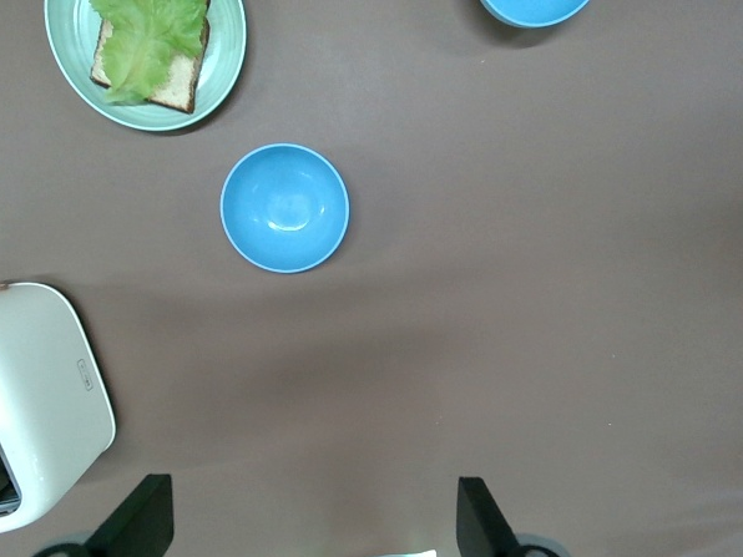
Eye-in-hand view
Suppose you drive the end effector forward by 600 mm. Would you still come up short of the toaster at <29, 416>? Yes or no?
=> no
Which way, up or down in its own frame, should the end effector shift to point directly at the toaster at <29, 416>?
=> Move down.
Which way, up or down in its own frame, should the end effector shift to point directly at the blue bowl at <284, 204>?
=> Move the gripper up.
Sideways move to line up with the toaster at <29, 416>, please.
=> That's 29.9 cm to the left.
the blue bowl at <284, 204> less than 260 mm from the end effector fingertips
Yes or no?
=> no
